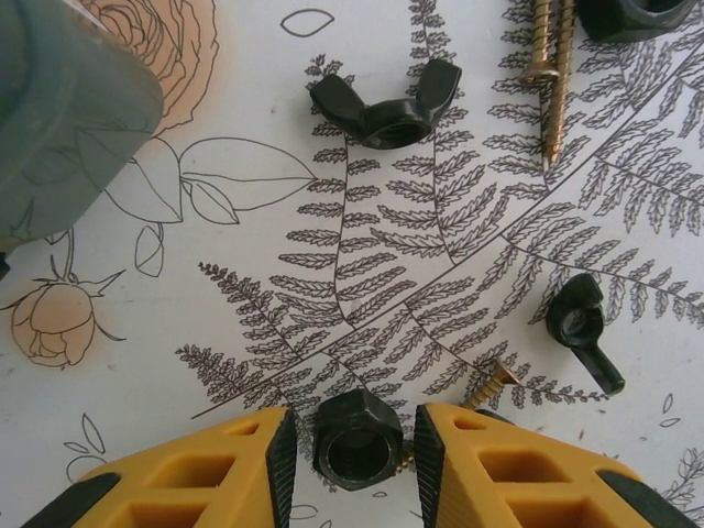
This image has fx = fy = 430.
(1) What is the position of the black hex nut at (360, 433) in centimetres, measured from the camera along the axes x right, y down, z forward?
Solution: (0.3, 3.8, 9.7)
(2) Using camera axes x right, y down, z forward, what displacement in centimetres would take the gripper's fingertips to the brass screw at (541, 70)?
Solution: (3.3, -7.0, -1.5)
